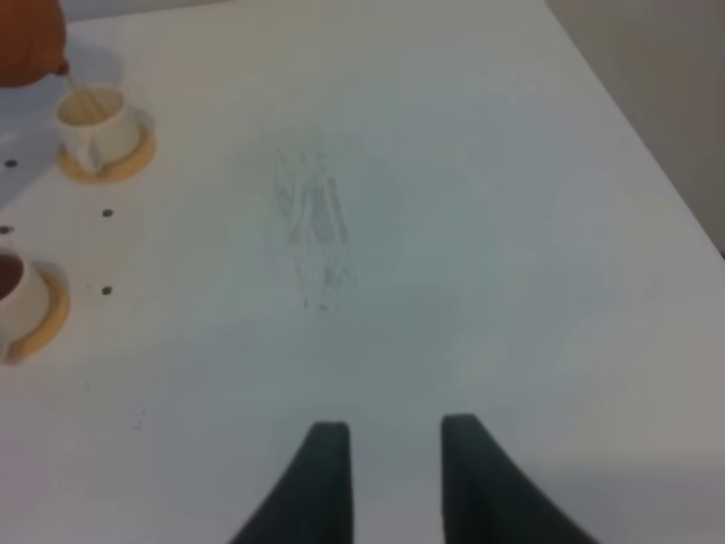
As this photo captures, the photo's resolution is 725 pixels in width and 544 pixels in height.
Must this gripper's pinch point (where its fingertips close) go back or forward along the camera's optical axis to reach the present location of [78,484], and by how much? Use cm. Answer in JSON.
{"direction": "back", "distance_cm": 2.4}

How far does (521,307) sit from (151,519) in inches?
11.29

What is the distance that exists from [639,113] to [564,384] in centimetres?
46.3

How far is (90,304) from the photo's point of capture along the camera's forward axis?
1.272 ft

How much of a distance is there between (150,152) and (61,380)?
0.181m

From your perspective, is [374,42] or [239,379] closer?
[239,379]

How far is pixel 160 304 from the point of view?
0.385 metres

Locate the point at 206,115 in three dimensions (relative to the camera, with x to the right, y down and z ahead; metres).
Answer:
(-0.112, -0.118, 0.499)

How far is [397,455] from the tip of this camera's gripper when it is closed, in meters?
0.209

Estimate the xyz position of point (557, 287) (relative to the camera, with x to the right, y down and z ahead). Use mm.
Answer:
(110, 6, 382)

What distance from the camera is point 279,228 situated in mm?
421

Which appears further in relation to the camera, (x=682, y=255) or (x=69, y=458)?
(x=682, y=255)

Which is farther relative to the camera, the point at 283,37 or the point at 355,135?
the point at 283,37

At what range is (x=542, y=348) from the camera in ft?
1.169

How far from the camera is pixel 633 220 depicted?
413 millimetres

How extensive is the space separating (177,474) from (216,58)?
1.152 feet

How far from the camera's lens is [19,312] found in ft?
1.158

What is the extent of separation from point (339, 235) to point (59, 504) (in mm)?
330

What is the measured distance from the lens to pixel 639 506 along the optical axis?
0.300 metres

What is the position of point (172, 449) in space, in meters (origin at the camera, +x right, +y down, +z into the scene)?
(-0.089, 0.082, 0.328)

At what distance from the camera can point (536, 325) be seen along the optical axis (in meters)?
0.365

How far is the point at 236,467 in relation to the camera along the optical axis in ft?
1.052

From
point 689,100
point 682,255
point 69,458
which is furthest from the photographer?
point 689,100

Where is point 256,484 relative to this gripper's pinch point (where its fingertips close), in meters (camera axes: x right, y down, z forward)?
(-0.052, 0.065, 0.196)

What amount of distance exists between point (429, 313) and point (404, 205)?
8.6 centimetres

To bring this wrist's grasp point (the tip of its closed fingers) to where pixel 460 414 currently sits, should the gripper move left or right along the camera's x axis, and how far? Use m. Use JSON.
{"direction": "right", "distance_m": 0.044}

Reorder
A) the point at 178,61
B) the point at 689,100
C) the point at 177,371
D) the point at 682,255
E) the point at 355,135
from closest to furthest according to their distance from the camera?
1. the point at 177,371
2. the point at 682,255
3. the point at 355,135
4. the point at 178,61
5. the point at 689,100
